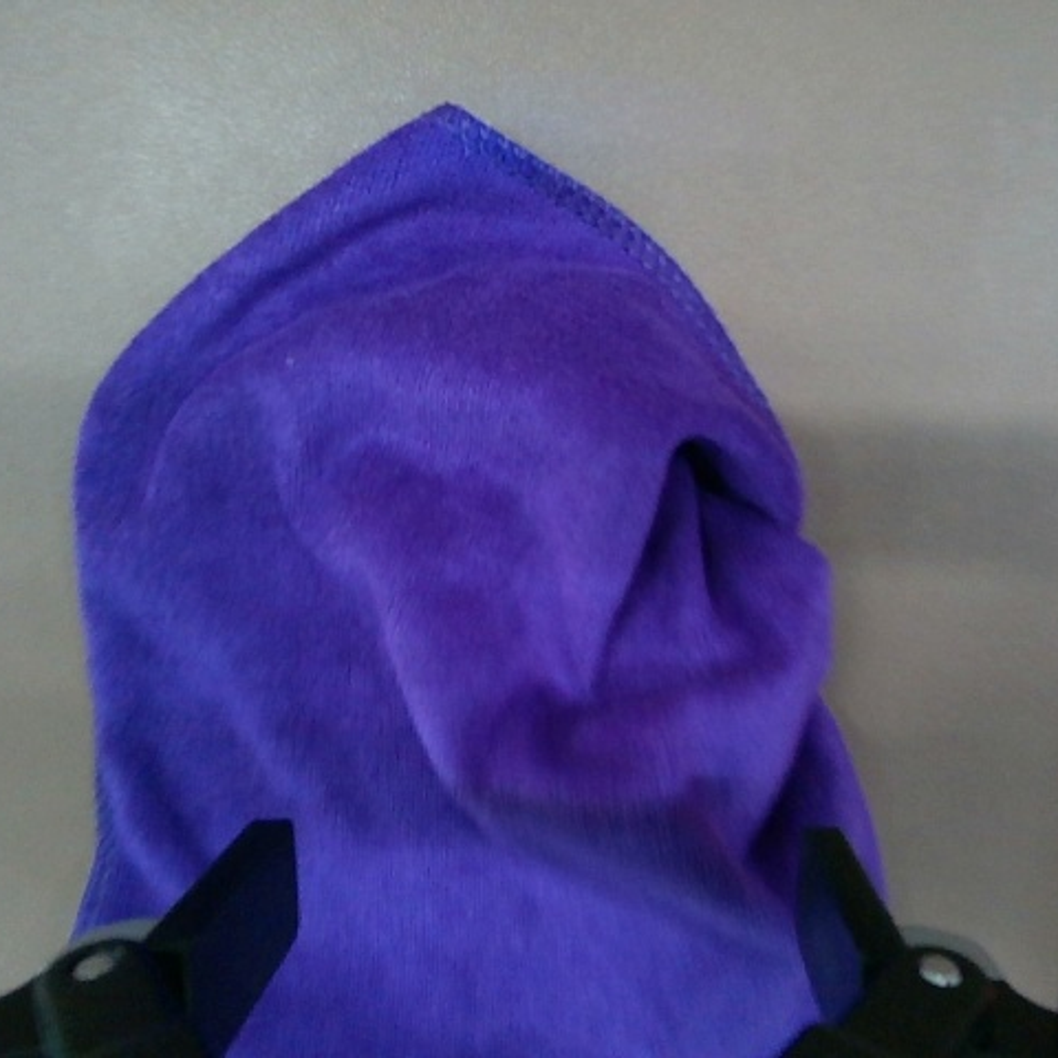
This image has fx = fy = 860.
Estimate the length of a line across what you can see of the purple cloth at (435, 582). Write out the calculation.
Actual size ~ 16.7 cm
Opposite edges: (83, 584), (828, 580)
Size in the image = sqrt((828 - 83)**2 + (584 - 580)**2) = 745 px
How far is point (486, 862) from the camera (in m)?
0.212
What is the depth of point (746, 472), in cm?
17.0
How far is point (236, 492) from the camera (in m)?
0.185
